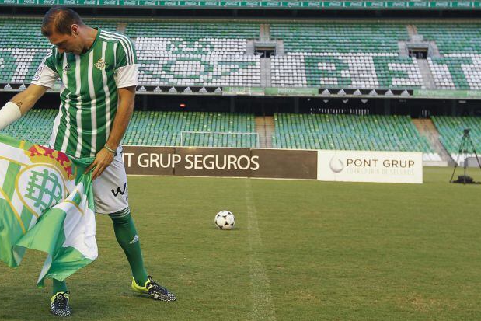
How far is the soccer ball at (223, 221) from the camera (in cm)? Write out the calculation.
Endpoints: (214, 219), (235, 219)
Physical size ≈ 31.5 cm
Size in pixels = 235 − 214 = 21 px
Focal length ≈ 700 px
Depth = focal length × physical size / size in pixels = 700 × 31.5 / 21 = 1050.0 cm
